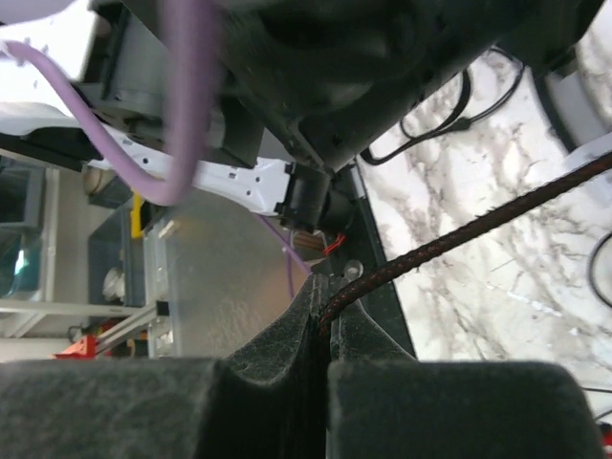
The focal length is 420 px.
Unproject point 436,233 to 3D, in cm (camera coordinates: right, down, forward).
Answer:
(16.5, 0.5, 51.0)

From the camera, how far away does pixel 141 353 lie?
0.907 metres

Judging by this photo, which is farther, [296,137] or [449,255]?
[449,255]

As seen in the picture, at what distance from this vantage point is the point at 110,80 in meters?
0.195

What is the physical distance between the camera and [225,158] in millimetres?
203

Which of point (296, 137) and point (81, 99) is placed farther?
point (81, 99)

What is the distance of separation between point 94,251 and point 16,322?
669 millimetres

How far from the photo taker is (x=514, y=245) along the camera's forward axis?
1.450 feet

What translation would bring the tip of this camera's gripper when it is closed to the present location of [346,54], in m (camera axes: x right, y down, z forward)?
(0.002, -0.072, -0.027)

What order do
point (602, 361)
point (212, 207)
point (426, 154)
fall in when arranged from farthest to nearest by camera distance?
point (212, 207) > point (426, 154) > point (602, 361)

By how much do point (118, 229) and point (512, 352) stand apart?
265.2 centimetres

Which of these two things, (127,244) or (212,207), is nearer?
(212,207)

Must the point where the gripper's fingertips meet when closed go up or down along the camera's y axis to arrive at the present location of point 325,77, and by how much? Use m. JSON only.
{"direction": "up", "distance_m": 0.067}

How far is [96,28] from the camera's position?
20.3cm

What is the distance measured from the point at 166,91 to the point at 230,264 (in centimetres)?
61.2

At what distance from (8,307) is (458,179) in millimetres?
1965

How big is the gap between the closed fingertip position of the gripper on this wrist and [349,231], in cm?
45.5

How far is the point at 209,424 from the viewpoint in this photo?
3.4 centimetres

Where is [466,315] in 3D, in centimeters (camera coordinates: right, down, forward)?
(18.6, 9.9, 46.4)

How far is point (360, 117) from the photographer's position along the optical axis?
166 millimetres

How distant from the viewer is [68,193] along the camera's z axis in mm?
2676

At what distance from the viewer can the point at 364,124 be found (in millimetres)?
169

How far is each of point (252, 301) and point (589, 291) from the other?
500 millimetres

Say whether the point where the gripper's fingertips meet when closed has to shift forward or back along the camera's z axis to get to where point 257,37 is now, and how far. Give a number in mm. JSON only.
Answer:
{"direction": "back", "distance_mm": 36}

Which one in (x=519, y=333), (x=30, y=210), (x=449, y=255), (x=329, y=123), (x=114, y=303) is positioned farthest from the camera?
(x=114, y=303)

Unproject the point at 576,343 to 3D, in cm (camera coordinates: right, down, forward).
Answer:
(26.7, 11.3, 38.3)

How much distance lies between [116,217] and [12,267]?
0.772 meters
